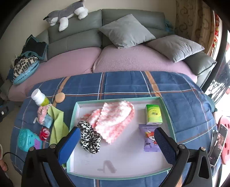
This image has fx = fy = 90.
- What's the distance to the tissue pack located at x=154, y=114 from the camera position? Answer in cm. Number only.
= 24.3
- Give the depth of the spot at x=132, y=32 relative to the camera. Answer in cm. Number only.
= 57.6
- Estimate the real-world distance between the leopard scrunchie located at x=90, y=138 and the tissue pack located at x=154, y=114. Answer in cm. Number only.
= 19.2
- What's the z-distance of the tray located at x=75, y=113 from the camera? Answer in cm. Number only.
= 26.2
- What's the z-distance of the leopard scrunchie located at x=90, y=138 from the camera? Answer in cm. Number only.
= 21.3
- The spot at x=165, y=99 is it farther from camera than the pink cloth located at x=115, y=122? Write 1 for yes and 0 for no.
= 1
